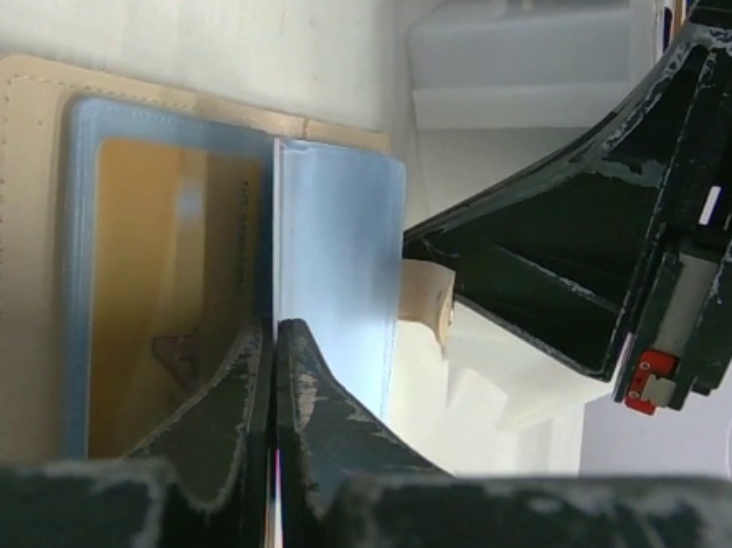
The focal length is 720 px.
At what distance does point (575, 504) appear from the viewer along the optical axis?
0.03 m

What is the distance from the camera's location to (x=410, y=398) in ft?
0.93

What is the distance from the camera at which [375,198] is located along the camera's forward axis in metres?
0.22

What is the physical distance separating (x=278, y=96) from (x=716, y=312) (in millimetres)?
118

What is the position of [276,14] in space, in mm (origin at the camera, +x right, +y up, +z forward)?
(-23, 66, 176)

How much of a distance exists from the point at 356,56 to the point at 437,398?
15.9 centimetres

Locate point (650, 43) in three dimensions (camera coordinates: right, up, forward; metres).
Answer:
(0.083, 0.068, 0.216)

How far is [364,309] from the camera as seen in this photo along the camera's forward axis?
0.22m

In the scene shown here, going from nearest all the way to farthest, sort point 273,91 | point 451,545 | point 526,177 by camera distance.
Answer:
point 451,545
point 273,91
point 526,177

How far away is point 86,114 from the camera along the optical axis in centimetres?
11.9

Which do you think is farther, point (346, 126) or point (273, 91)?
point (346, 126)

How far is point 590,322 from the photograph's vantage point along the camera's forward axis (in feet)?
0.71

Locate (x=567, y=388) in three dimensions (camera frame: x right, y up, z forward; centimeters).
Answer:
(8.0, -4.6, 30.0)

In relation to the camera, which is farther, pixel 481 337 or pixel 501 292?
pixel 481 337

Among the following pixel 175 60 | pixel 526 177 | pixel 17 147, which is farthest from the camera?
pixel 526 177

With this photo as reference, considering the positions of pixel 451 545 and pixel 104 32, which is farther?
pixel 104 32

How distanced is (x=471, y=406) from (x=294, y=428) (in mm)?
287

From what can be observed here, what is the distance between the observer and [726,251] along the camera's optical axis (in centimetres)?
17.2

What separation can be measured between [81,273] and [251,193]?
2.14 inches

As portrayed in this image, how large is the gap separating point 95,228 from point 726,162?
0.15 m

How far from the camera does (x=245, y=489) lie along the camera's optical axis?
0.07 m

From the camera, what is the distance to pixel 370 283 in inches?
8.63

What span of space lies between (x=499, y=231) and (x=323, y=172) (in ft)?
0.20
